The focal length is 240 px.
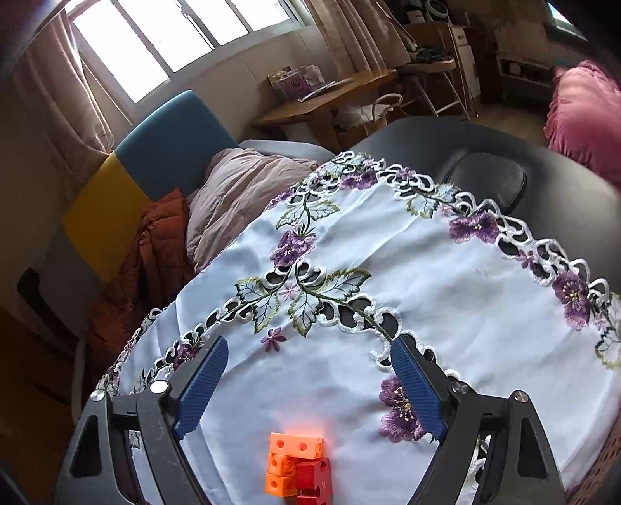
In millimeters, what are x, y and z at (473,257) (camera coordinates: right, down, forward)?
(161, -14, 193)

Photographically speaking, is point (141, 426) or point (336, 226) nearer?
point (141, 426)

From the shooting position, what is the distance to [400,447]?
13.3 cm

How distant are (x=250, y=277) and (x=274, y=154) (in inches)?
16.62

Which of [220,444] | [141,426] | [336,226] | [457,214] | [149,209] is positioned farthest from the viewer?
[149,209]

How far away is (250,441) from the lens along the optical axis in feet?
0.60

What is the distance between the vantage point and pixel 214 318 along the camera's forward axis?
0.30m

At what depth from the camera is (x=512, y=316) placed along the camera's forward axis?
145mm

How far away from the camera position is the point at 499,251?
18.1 cm

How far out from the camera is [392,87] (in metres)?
0.77

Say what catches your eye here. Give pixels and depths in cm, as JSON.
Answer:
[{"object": "pillow", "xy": [241, 194], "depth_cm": 48.6}, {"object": "orange blanket", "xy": [159, 241], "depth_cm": 52.3}, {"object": "orange blocks", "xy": [291, 458], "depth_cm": 14.7}]

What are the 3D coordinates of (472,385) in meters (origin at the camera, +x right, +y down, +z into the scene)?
(0.124, 0.086, 0.135)

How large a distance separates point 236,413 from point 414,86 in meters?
1.76

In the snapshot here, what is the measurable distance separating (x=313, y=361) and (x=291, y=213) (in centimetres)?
23.0

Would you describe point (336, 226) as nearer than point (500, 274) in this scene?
No

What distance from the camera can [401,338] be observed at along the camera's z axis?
0.11 metres

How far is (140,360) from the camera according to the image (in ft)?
1.08

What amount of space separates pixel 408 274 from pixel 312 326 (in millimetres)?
109
